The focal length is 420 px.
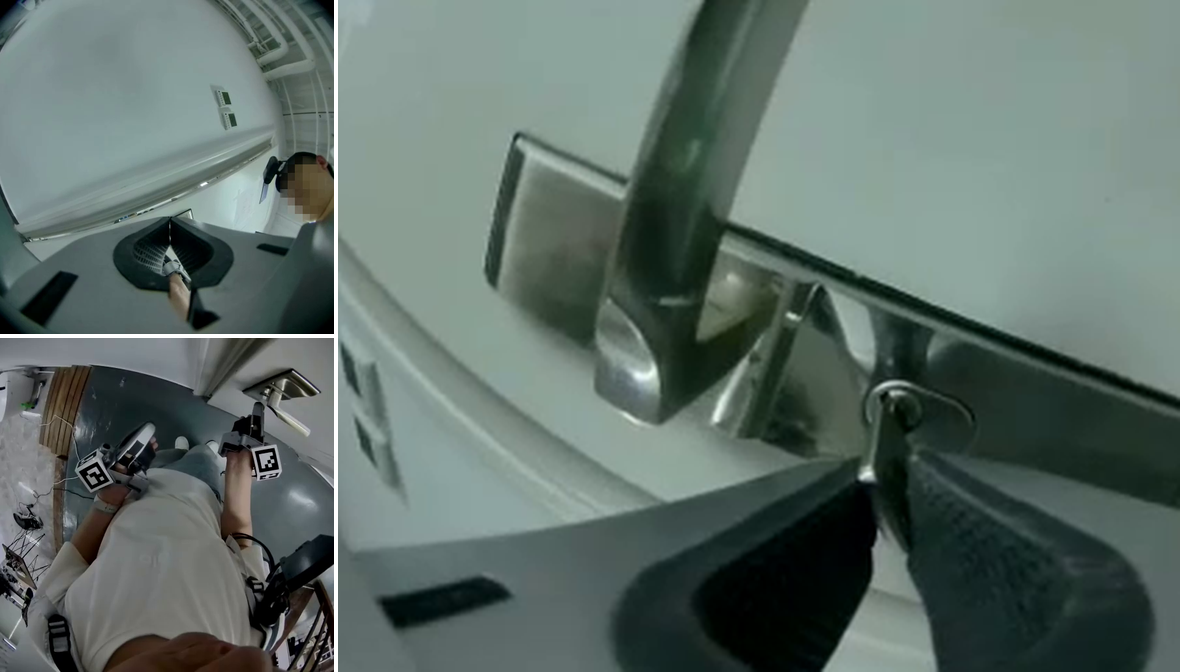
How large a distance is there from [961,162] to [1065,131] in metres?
0.039

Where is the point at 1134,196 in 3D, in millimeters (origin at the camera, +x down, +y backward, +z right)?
(-45, -102, 129)

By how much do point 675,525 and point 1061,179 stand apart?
0.491 feet

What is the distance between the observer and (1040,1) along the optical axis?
0.093 metres

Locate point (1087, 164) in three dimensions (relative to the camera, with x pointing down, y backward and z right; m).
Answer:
(-0.056, -0.106, 0.110)

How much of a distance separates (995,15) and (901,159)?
6.4 centimetres

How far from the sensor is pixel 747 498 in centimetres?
8.9

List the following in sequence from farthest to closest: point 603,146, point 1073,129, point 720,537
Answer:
point 603,146 > point 1073,129 > point 720,537

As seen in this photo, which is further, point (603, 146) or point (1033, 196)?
point (603, 146)

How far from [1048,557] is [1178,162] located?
0.144 m

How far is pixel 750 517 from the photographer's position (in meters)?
0.082

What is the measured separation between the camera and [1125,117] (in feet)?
0.310

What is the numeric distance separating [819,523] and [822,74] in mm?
140

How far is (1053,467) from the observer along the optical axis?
142 mm

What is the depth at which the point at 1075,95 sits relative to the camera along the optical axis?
0.099m

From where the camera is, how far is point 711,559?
69 millimetres

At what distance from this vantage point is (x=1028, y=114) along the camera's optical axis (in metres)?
0.108

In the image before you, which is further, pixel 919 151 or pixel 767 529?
pixel 919 151

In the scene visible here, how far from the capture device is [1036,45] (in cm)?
9.9

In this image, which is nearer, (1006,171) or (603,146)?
(1006,171)

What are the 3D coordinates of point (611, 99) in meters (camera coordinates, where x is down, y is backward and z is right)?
(-0.095, -0.161, -0.066)

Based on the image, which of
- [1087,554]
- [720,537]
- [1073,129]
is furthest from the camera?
[1073,129]

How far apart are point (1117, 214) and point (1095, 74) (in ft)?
0.174
